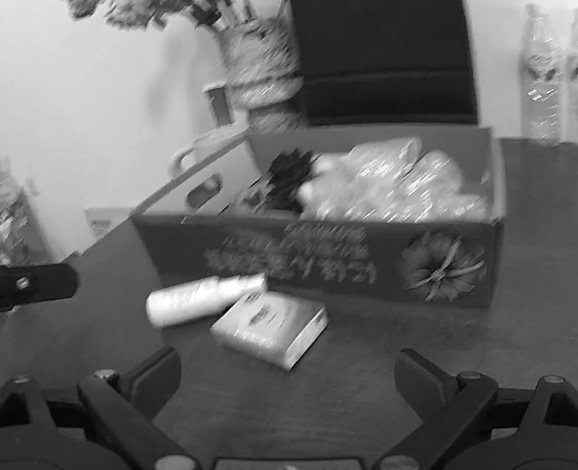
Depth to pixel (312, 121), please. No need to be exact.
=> 58 centimeters
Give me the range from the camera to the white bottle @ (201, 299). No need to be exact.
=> 29 centimeters
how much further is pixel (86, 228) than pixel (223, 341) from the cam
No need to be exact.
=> 107 centimeters
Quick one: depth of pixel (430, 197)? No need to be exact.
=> 30 centimeters
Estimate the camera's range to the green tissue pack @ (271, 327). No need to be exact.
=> 25 centimeters
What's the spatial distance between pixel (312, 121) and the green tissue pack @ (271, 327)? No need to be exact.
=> 42 centimeters
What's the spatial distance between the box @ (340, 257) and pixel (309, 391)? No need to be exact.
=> 10 centimeters
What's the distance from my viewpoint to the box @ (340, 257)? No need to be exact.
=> 27 centimeters
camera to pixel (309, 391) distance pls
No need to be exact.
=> 22 centimeters
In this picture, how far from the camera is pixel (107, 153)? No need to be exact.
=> 105 centimeters
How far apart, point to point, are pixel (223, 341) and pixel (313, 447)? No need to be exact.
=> 11 centimeters
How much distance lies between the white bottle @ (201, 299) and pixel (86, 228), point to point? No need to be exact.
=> 127 centimeters
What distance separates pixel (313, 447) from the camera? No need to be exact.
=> 18 centimeters
